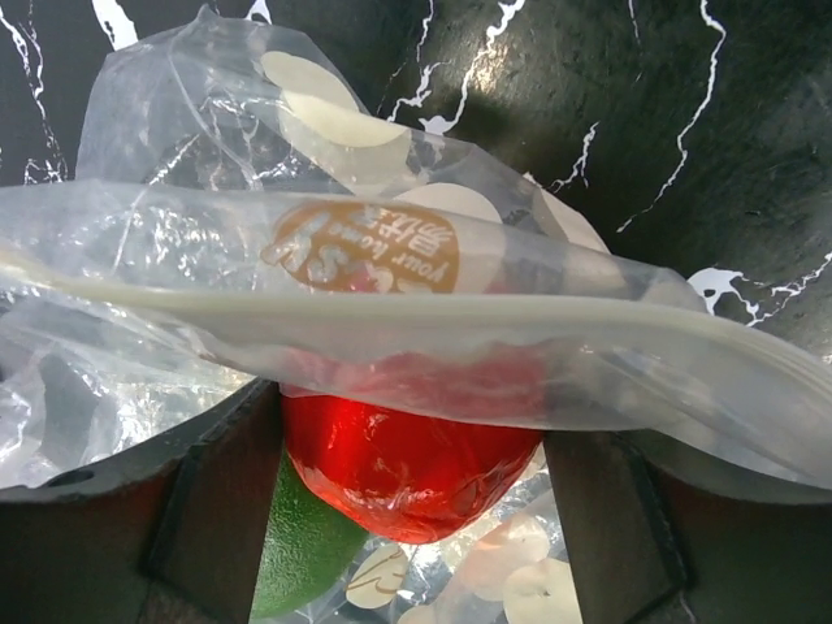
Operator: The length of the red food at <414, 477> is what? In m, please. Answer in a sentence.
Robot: The estimated length of the red food at <414, 477> is 0.053 metres.
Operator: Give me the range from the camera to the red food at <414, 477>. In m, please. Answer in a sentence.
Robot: The red food at <414, 477> appears at a camera distance of 0.113 metres.
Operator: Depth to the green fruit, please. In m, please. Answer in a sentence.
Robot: The range from the camera to the green fruit is 0.149 metres.
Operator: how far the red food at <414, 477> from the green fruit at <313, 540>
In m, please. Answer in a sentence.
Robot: The vector from the red food at <414, 477> to the green fruit at <313, 540> has a length of 0.055 metres.
